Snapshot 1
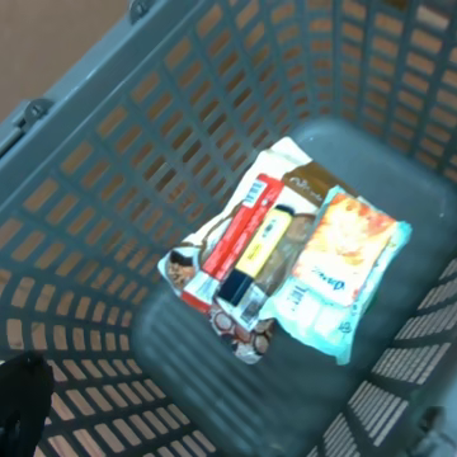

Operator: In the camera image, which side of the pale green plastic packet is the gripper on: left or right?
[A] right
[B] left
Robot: [B] left
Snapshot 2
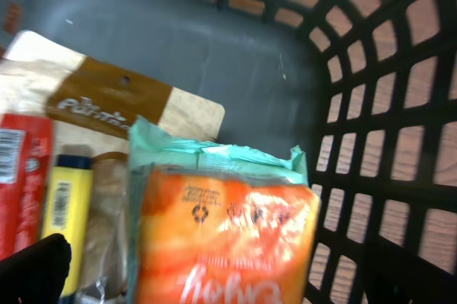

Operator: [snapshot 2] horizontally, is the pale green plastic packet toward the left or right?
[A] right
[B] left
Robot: [B] left
